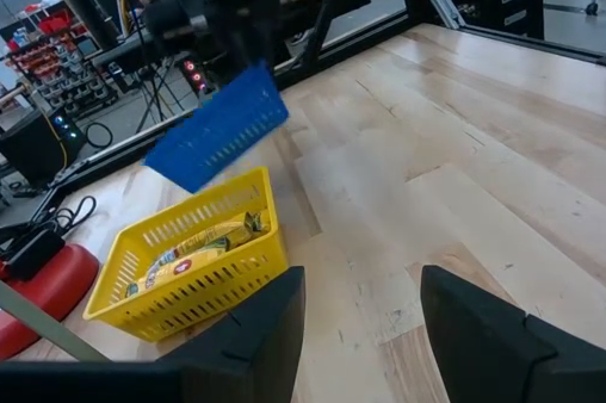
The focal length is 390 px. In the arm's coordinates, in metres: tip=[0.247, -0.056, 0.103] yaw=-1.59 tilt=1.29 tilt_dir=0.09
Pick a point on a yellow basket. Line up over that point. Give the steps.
Yellow basket: at (203, 292)
Going straight down, the gripper lands: below the picture
Gap right in the picture ~ -0.147 m
Gap up in the picture ~ 0.116 m
Picture right, in the arm's axes = (cos(yaw), sin(yaw)) = (cos(-1.59), sin(-1.59)) = (-0.019, -1.000)
Picture up, in the arm's axes = (-sin(yaw), cos(yaw)) = (1.000, -0.019)
Move = gap right * picture right + gap up * picture up = -0.147 * (-0.019, -1.000) + 0.116 * (1.000, -0.019) = (0.119, 0.145) m
New position = tip + move = (0.247, -0.056) + (0.119, 0.145) = (0.366, 0.089) m
Length of the move = sqrt(0.119**2 + 0.145**2) = 0.188 m
Lined up to begin with (within 0.02 m)? 0.188 >= 0.02, so no
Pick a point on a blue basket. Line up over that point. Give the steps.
Blue basket: at (209, 141)
Going straight down, the gripper lands: below the picture
Gap right in the picture ~ -0.147 m
Gap up in the picture ~ 0.254 m
Picture right, in the arm's axes = (cos(yaw), sin(yaw)) = (cos(-1.59), sin(-1.59)) = (-0.019, -1.000)
Picture up, in the arm's axes = (-sin(yaw), cos(yaw)) = (1.000, -0.019)
Move = gap right * picture right + gap up * picture up = -0.147 * (-0.019, -1.000) + 0.254 * (1.000, -0.019) = (0.257, 0.142) m
New position = tip + move = (0.247, -0.056) + (0.257, 0.142) = (0.504, 0.086) m
Length of the move = sqrt(0.257**2 + 0.142**2) = 0.294 m
Lined up to begin with (within 0.02 m)? 0.294 >= 0.02, so no
